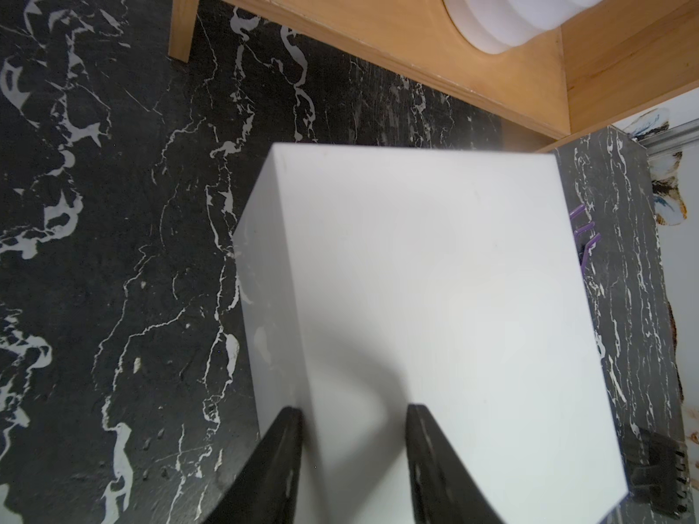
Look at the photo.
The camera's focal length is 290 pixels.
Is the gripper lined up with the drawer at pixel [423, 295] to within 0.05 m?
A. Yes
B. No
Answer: A. Yes
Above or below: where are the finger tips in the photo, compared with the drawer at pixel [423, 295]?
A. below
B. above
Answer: A. below
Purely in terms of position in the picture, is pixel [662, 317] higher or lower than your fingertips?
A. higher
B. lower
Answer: A. higher
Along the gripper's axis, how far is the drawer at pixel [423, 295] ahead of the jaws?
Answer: 2.9 cm
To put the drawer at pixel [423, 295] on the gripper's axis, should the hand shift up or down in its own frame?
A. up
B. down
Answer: A. up
